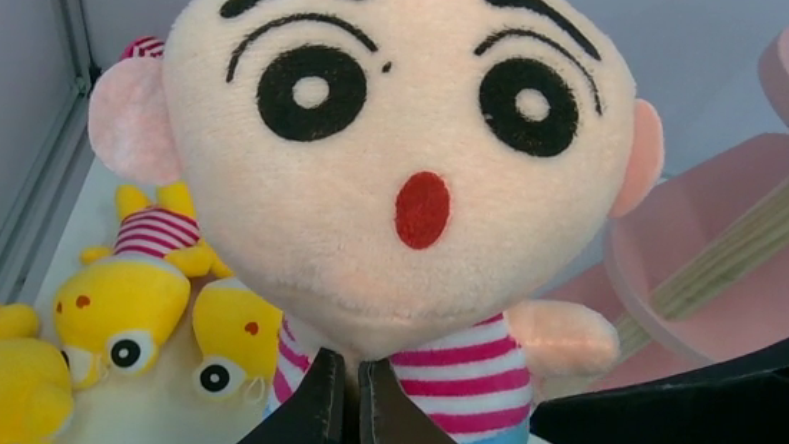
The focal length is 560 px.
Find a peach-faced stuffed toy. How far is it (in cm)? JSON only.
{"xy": [400, 159], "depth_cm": 10.6}
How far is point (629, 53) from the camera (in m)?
0.698
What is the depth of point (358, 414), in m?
0.096
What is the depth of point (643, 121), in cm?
12.5
